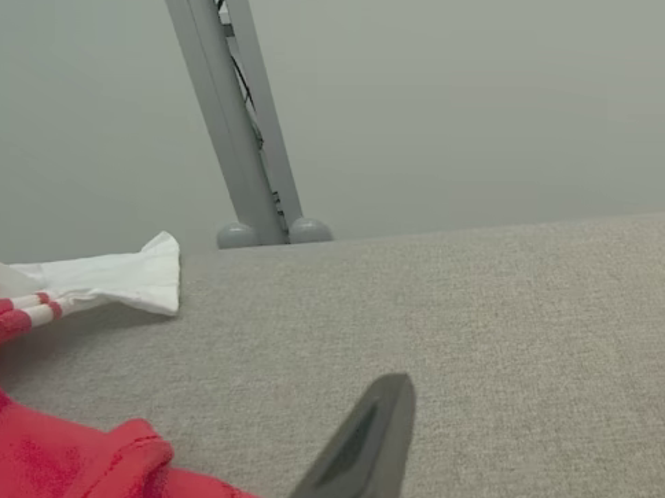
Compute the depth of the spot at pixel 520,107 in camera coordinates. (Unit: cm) 62.4 centimeters
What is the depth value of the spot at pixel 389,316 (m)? 0.288 meters
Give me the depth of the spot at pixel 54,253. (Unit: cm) 77.4 centimeters
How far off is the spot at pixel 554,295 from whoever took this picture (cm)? 27.9 centimeters
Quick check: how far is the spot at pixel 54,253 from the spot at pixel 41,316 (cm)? 50.7 centimeters
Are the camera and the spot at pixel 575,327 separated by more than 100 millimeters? Yes
